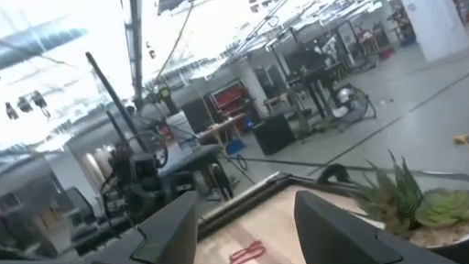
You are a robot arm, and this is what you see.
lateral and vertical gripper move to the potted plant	Right: 0.212 m, then down: 0.110 m
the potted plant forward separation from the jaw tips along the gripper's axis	0.159 m
